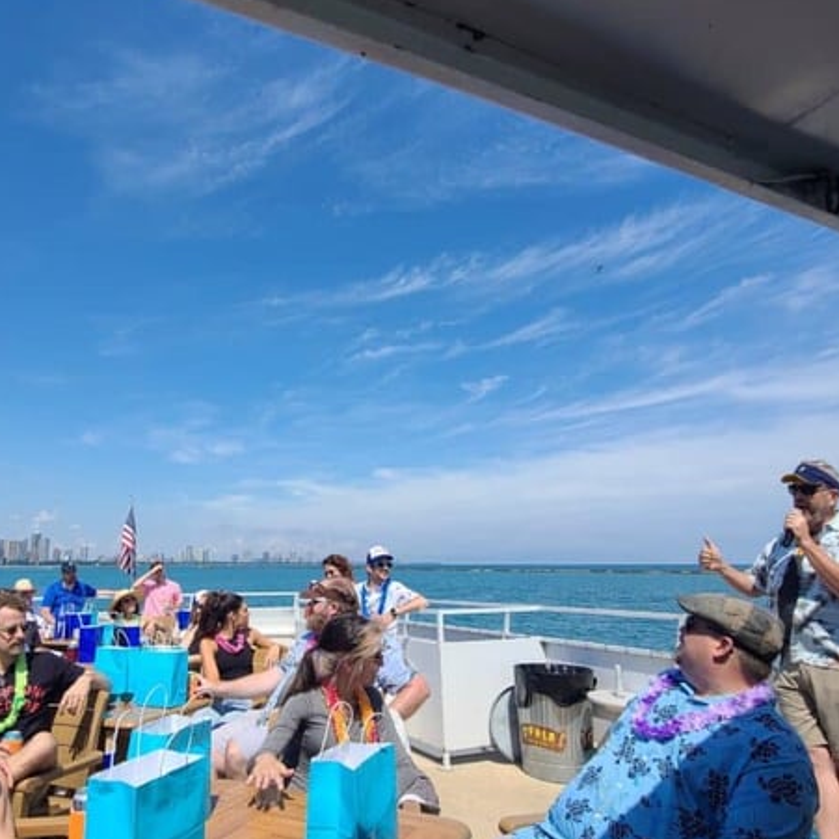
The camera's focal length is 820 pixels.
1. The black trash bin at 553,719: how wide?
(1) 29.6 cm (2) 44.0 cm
2
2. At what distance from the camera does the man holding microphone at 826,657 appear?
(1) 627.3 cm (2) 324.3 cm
2
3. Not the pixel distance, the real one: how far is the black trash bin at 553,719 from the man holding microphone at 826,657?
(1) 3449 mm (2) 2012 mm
2
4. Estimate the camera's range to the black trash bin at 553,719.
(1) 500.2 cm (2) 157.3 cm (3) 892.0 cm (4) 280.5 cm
1
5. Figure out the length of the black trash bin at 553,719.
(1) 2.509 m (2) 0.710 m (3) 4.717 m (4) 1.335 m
2
